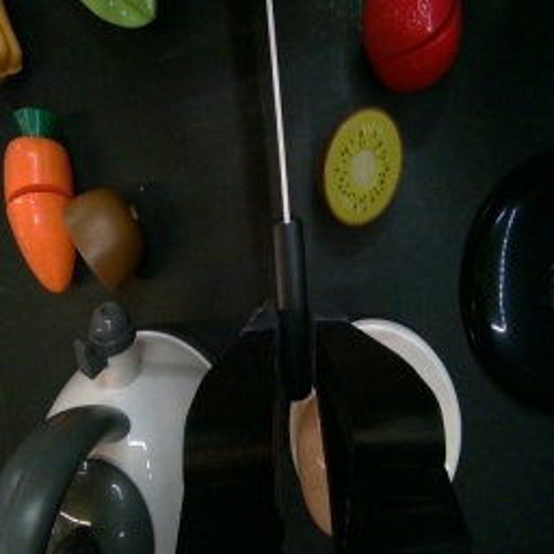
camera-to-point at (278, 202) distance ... 7.3 in
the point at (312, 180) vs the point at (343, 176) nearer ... the point at (343, 176)
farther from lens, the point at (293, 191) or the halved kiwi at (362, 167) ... the point at (293, 191)
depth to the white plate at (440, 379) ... 6.9 in
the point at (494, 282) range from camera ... 6.7 in
